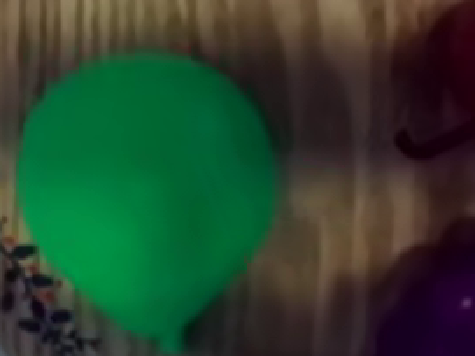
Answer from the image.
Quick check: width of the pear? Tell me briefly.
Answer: Around 0.070 m, I'd say.
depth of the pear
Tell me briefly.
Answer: Close to 0.163 m.
